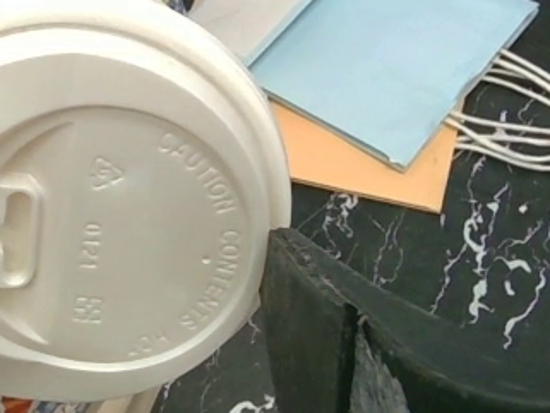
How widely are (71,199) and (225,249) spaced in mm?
31

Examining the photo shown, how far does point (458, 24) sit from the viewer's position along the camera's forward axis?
2.277 feet

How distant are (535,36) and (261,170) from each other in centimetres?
62.0

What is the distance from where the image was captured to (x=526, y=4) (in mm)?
699

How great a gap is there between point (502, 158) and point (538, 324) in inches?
5.34

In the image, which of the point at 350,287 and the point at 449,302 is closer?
the point at 350,287

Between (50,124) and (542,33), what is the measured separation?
2.129 feet

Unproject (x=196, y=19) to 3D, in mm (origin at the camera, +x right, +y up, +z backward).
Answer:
(-78, 183, -720)

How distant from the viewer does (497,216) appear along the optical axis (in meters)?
0.623

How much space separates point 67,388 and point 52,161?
0.050 meters

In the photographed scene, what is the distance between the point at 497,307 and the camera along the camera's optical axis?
58.9 cm

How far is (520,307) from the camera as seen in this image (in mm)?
589

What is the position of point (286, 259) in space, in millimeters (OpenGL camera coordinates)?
(1, -9, -129)

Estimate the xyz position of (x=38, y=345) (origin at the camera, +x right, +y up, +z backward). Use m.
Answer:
(-0.048, -0.028, -0.146)

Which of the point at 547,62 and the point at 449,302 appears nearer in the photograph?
the point at 449,302

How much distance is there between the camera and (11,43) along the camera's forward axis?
0.120m

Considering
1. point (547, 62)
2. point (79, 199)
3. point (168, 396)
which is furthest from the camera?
point (547, 62)

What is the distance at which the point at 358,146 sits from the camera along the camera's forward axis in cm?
65.1

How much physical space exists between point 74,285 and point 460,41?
599 mm

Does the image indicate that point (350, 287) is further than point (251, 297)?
No

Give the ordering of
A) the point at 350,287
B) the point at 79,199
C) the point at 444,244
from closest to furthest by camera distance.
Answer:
1. the point at 350,287
2. the point at 79,199
3. the point at 444,244

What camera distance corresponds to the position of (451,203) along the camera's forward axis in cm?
63.0

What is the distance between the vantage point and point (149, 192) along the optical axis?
0.137 m
